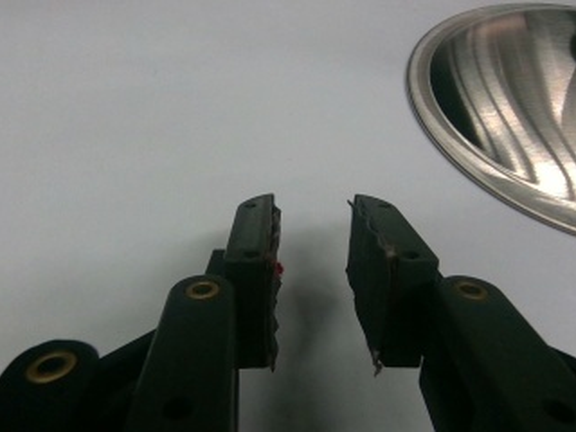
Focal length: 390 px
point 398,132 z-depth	15 centimetres.
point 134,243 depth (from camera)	12 centimetres.
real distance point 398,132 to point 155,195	9 centimetres.
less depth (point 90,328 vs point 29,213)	Point 90,328.
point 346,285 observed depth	12 centimetres.
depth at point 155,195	14 centimetres.
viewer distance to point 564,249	13 centimetres.
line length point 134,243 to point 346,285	7 centimetres.
